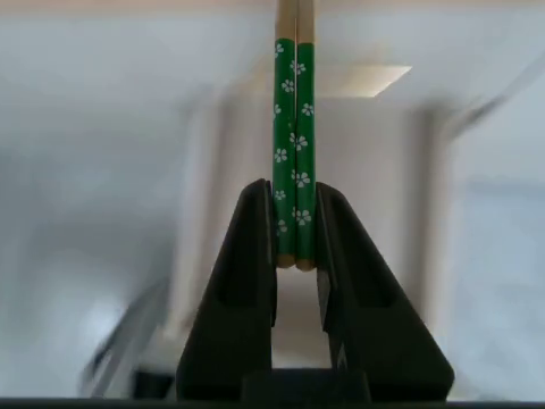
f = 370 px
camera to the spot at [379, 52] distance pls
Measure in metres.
0.327 m
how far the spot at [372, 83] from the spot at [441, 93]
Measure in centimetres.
7.5 cm
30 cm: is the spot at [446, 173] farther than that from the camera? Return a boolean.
True
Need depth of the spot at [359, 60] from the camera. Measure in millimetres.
344 mm
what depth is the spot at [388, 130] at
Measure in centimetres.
50.1 cm
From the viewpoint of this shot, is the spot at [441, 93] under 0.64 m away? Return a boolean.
True
